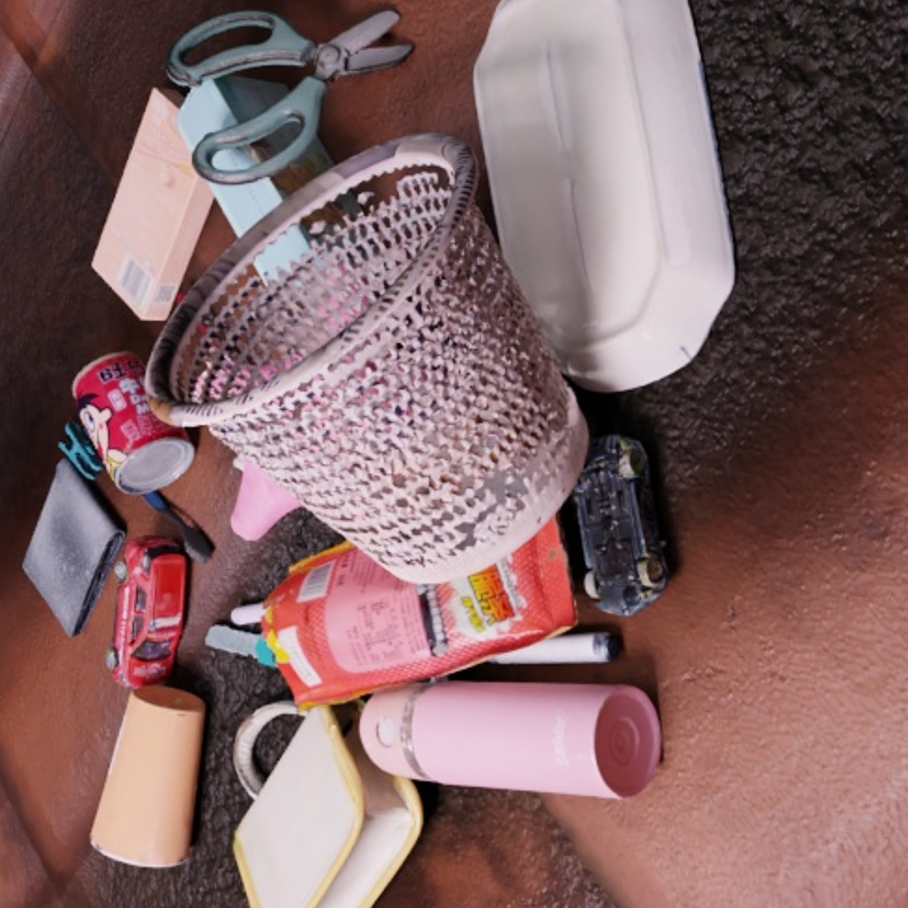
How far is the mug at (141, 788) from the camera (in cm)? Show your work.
Edge pixels: (174, 687), (134, 866)
Real size across the view: about 14.1 cm
Size in the image = sqrt((174 - 134)^2 + (866 - 687)^2) = 183 px
Focal length: about 1710 px
Distance from the camera = focal length * real size / size in the image = 1710 * 14.1 / 183 = 131.8 cm
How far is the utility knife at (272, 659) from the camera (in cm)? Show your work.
Edge pixels: (208, 631), (324, 679)
Real size across the view: about 9.1 cm
Size in the image = sqrt((324 - 208)^2 + (679 - 631)^2) = 126 px
Distance from the camera = focal length * real size / size in the image = 1710 * 9.1 / 126 = 123.5 cm
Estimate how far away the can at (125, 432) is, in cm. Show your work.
Edge pixels: (89, 363), (165, 487)
Real size across the view: about 11.2 cm
Size in the image = sqrt((165 - 89)^2 + (487 - 363)^2) = 145 px
Distance from the camera = focal length * real size / size in the image = 1710 * 11.2 / 145 = 132.1 cm
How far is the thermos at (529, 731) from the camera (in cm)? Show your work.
Edge pixels: (359, 735), (661, 742)
Real size across the view: about 18.6 cm
Size in the image = sqrt((661 - 359)^2 + (742 - 735)^2) = 302 px
Distance from the camera = focal length * real size / size in the image = 1710 * 18.6 / 302 = 105.3 cm
